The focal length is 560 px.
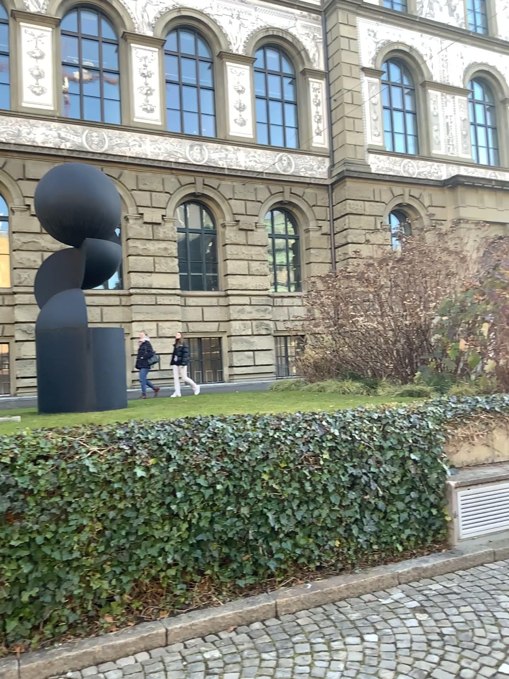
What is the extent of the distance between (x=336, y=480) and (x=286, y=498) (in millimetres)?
451

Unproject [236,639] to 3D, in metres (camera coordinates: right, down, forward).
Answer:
(-0.10, 1.80, 3.30)

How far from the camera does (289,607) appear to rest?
11.9ft

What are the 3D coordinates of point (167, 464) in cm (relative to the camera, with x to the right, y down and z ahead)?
(-58, 88, 377)

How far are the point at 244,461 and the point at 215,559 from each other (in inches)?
26.8

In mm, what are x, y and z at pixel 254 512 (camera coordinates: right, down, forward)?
(8, 1261, 3953)

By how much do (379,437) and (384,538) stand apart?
2.54 feet

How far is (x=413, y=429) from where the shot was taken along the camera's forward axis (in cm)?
469

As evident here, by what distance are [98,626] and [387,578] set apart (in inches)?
78.8

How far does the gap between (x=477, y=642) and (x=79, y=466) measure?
2547 millimetres

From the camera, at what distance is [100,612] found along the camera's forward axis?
3475 mm

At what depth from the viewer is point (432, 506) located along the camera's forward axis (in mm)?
4625

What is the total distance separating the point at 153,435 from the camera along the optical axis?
3.85m

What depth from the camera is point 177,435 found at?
12.9 ft

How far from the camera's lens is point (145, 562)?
359cm

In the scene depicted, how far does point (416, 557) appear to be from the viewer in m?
4.37

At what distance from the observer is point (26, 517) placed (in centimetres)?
333
